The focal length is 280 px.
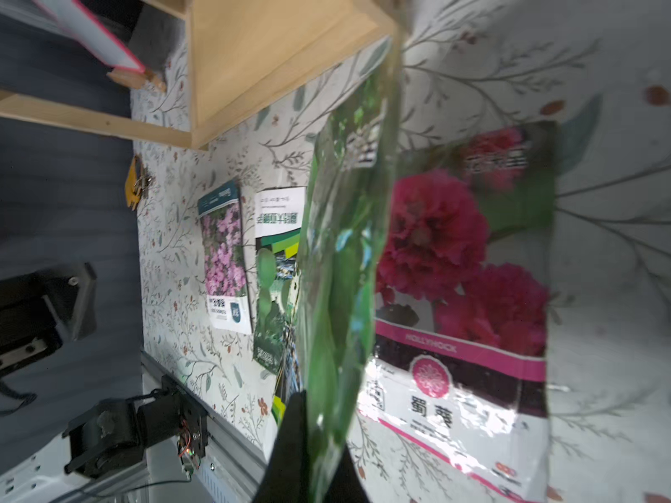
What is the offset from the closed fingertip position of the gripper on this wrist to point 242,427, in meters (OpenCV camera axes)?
(-0.111, 0.157, 0.254)

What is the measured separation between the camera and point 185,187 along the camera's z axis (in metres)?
0.441

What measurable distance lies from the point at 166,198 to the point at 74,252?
31.5 centimetres

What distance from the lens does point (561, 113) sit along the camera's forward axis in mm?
135

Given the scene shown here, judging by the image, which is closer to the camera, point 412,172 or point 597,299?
point 597,299

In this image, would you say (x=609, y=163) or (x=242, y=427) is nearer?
(x=609, y=163)

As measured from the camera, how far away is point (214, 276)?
1.215 ft

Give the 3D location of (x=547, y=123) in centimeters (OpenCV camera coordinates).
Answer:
(9.7, -5.6, 13.8)

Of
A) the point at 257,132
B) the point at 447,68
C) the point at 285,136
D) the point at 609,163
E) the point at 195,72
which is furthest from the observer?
the point at 195,72

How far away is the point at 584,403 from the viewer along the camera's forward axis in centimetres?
13.6

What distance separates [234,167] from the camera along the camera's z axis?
335 millimetres

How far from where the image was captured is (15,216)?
0.534m

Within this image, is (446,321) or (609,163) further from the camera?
(446,321)

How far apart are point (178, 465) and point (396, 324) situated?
55.8cm

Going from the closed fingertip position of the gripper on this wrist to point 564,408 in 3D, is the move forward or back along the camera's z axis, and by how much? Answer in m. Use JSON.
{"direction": "forward", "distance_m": 0.045}

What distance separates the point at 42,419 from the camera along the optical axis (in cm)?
57.2

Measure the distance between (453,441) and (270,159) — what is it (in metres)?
0.261

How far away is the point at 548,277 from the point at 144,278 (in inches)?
29.99

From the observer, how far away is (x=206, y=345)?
0.416 metres

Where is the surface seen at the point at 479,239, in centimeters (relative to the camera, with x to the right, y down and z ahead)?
(7.7, -0.7, 16.0)

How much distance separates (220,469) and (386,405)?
1.081 feet

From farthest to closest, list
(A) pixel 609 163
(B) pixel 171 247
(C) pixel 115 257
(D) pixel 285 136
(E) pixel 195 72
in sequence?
(C) pixel 115 257 > (B) pixel 171 247 > (E) pixel 195 72 > (D) pixel 285 136 > (A) pixel 609 163

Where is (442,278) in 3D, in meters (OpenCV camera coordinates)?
(0.063, 0.015, 0.174)

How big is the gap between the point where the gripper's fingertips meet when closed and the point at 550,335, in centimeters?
11.8

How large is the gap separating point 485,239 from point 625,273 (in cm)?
5.2

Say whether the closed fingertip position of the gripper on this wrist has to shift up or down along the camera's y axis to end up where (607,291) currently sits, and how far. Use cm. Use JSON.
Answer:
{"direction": "up", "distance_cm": 3.4}

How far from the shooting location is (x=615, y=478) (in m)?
0.131
